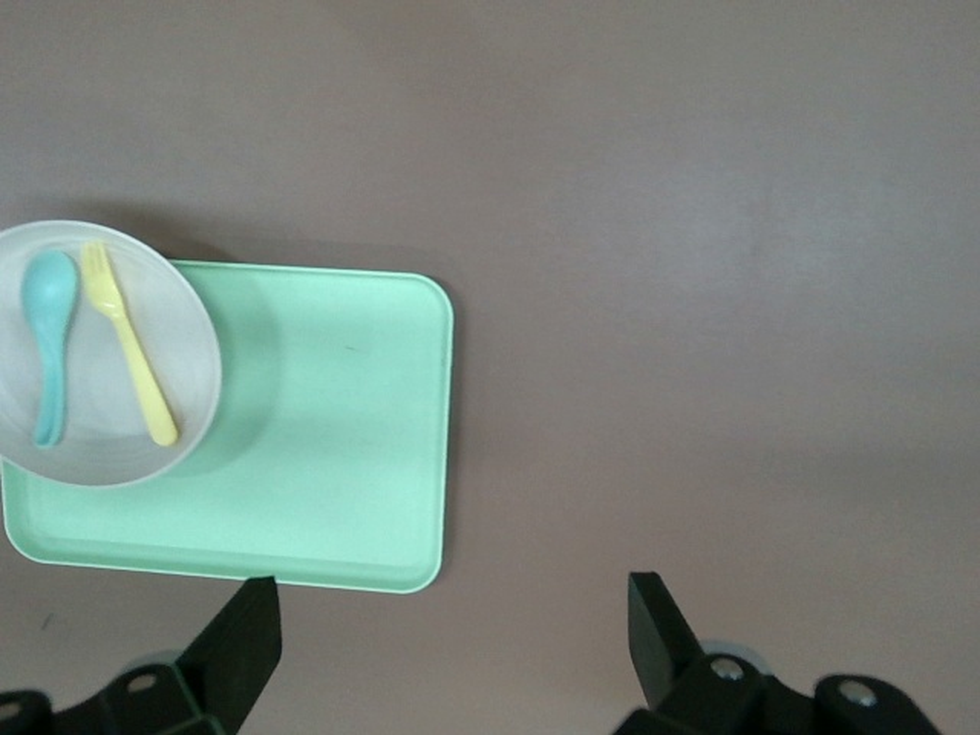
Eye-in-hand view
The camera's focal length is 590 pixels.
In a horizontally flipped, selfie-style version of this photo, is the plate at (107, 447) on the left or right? right
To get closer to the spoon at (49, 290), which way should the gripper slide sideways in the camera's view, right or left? left
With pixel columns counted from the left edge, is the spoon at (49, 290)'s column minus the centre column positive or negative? negative
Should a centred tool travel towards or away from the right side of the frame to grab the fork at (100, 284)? away from
